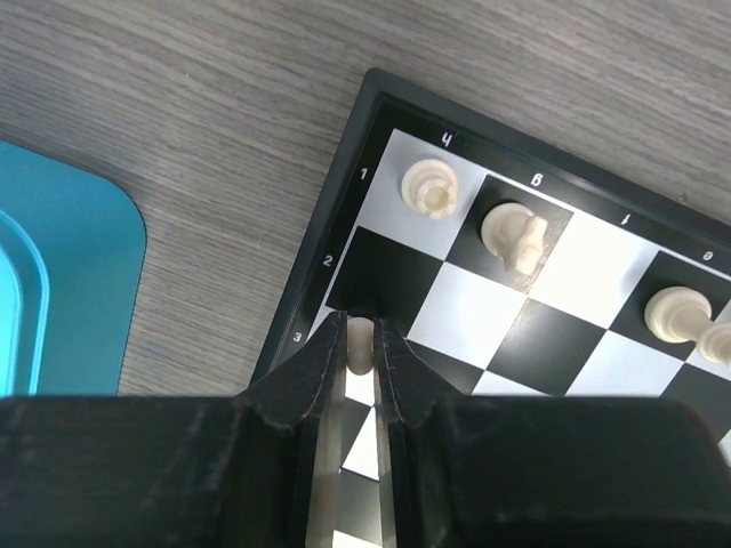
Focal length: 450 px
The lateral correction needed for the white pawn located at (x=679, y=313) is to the right.
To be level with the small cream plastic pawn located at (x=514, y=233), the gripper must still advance 1 cm.
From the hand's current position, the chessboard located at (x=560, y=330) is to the right.
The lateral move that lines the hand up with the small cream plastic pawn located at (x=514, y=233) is 5 cm to the right.
